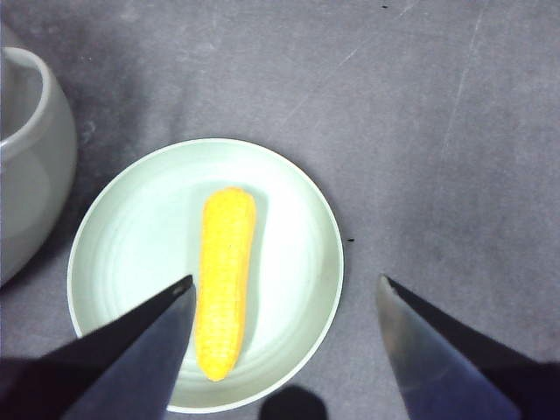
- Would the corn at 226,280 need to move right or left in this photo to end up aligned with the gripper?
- right
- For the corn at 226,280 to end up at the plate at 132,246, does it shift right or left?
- left
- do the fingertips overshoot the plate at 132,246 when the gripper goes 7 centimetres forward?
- no
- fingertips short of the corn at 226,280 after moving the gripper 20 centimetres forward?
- no
